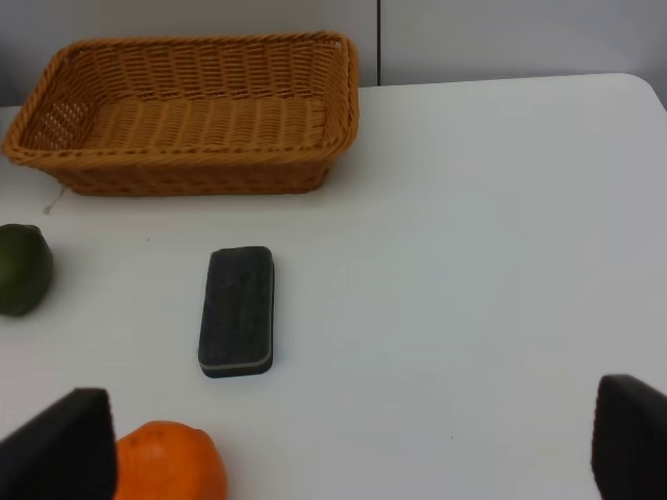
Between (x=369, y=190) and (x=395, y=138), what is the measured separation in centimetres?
7.7

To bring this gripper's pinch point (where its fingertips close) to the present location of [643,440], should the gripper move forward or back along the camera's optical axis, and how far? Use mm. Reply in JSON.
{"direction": "back", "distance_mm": 19}

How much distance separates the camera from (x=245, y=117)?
63.9cm

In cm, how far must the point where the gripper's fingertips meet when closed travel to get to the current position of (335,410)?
30.3

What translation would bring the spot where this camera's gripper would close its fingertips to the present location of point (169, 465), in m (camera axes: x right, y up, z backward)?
(-0.091, -0.083, -0.218)

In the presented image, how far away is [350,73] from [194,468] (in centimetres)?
37.8

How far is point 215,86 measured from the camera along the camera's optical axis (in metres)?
0.653

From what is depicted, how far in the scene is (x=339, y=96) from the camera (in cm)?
57.5

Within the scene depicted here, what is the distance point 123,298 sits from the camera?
0.485 m

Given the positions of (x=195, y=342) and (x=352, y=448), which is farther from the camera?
(x=195, y=342)

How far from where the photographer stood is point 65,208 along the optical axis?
554 mm

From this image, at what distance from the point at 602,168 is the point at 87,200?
17.89 inches

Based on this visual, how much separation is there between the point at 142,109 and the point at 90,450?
0.594 meters

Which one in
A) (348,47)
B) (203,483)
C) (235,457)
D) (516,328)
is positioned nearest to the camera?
(203,483)

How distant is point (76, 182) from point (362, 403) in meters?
0.307

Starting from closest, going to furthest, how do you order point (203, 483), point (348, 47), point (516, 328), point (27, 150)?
point (203, 483)
point (516, 328)
point (27, 150)
point (348, 47)

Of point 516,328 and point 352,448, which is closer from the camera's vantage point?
point 352,448

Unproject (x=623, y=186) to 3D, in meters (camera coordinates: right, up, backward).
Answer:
(0.246, 0.055, -0.548)

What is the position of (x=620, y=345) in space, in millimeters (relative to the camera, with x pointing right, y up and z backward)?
(195, -64, -440)

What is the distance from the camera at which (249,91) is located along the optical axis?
0.657 metres

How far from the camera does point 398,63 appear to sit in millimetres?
682

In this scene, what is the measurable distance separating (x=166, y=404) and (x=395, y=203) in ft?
0.816

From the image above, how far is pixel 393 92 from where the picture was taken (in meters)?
0.659

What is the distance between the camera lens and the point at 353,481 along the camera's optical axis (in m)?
0.382

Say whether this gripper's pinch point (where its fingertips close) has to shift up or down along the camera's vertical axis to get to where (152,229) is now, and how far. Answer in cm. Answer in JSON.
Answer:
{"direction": "up", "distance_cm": 4.8}

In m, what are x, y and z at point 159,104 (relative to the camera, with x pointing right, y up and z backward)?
(-0.182, 0.152, -0.659)

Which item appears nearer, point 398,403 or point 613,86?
point 398,403
